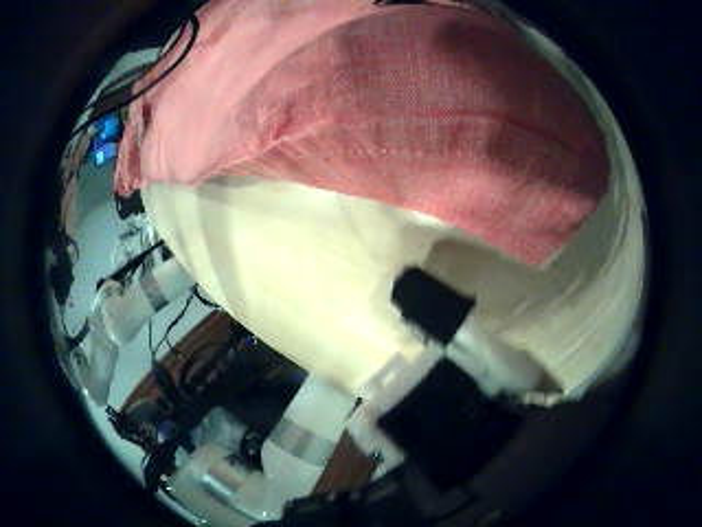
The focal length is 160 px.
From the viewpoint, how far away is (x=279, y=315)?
15.2 cm

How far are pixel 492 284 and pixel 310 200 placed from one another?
97mm

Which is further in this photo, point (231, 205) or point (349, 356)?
point (349, 356)

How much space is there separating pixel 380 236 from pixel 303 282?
0.06 metres

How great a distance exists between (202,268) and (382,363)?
0.27m

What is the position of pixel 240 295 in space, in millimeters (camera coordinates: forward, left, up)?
(174, 126, -43)

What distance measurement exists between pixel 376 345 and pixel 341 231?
9.0 cm

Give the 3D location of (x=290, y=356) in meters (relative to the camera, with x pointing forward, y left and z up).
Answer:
(0.210, 0.080, -0.140)

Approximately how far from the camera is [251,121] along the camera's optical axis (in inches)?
2.59

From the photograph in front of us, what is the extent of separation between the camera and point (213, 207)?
11.6 centimetres

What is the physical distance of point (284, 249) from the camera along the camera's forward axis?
10.3 cm

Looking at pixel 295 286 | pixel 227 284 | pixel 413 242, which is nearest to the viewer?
pixel 413 242

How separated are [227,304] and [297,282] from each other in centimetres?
19.2

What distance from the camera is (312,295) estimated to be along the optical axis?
0.374ft

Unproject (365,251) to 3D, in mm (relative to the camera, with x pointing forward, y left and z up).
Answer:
(80, -9, 4)

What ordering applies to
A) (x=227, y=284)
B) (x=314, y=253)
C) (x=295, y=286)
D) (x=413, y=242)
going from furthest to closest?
(x=227, y=284), (x=295, y=286), (x=314, y=253), (x=413, y=242)

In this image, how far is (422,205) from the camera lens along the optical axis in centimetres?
6.0

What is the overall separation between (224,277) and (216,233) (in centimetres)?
6.4

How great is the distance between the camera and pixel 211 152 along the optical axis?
87mm

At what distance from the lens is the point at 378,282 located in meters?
0.09

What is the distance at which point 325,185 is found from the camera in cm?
7.1

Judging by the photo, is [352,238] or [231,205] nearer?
[352,238]

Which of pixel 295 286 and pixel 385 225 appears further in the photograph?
pixel 295 286
